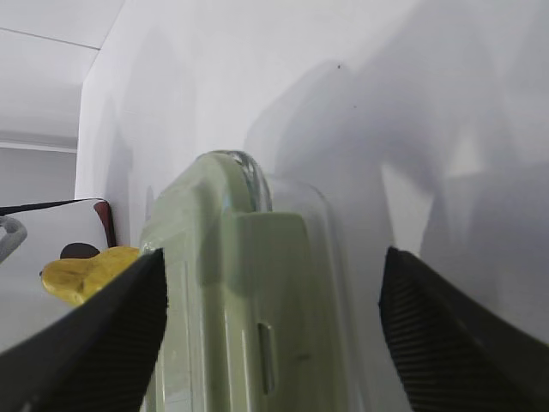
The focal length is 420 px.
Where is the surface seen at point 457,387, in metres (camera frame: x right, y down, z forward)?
(0.033, 0.036, 0.078)

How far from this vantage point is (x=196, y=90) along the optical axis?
0.325 m

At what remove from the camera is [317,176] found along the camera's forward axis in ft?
0.626

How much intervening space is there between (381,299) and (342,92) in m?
0.093

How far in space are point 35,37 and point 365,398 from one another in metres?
0.723

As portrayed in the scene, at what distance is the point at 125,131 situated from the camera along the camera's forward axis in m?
0.516

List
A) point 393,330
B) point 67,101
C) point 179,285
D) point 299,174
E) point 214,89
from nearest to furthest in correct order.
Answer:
1. point 393,330
2. point 179,285
3. point 299,174
4. point 214,89
5. point 67,101

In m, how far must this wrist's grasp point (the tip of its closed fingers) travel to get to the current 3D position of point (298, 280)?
0.014

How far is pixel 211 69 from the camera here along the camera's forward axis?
0.989ft

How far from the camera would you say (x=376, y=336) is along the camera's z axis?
0.513ft

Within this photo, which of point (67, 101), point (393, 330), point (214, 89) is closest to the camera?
point (393, 330)

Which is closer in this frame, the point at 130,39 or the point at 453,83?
the point at 453,83

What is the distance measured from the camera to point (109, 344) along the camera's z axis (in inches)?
3.29

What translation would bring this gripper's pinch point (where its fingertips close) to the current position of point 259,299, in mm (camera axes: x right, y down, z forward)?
(-4, 7, 4)

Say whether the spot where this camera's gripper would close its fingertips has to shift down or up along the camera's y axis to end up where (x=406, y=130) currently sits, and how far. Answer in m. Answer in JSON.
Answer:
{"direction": "up", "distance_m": 0.047}

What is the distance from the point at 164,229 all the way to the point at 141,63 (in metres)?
0.350

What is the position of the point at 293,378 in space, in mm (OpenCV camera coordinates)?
(5, 55, 123)

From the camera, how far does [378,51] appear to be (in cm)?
16.4

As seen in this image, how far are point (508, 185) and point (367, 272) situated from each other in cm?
6.1

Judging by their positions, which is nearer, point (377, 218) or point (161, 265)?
point (161, 265)

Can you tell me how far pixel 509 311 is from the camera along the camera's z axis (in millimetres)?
117

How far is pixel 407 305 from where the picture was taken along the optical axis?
0.102 meters

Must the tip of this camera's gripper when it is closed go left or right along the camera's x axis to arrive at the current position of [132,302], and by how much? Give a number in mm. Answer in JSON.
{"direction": "left", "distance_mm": 31}

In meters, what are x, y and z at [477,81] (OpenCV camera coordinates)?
(0.061, -0.033, 0.129)

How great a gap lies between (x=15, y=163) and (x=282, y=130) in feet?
4.089

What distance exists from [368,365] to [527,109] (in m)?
0.104

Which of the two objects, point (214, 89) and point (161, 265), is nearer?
point (161, 265)
